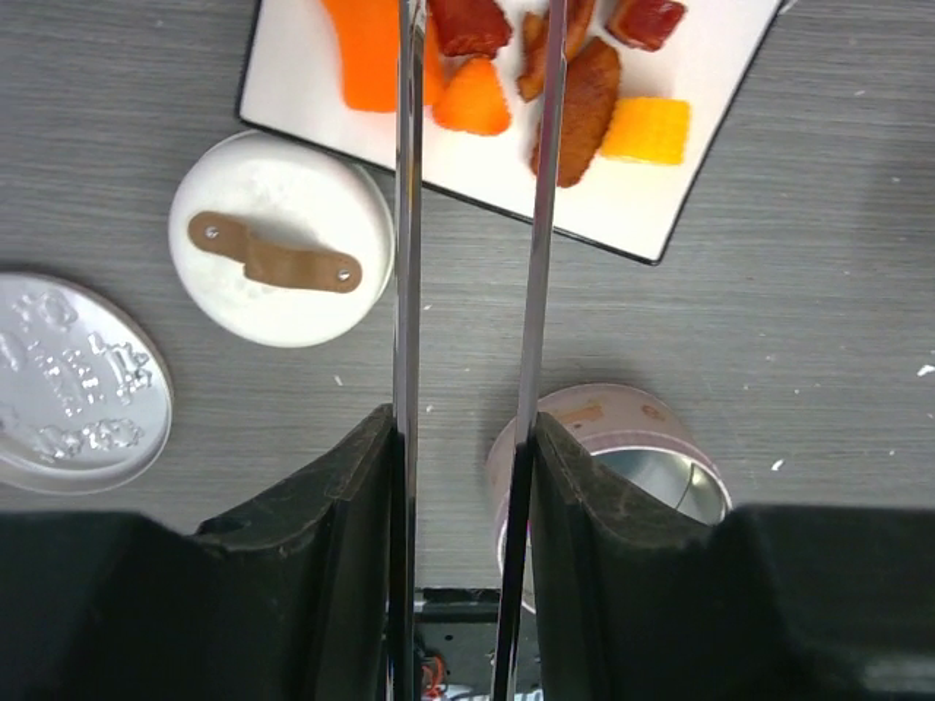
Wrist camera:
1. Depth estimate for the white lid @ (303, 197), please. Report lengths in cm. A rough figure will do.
I'd say 27cm.
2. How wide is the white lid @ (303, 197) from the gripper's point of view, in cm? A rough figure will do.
Close to 11cm.
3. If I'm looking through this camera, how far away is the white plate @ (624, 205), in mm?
Around 281mm.
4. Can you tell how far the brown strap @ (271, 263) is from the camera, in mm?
It's roughly 261mm from the lens.
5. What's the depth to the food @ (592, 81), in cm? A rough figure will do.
That's 25cm.
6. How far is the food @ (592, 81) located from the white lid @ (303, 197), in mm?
I get 141mm.
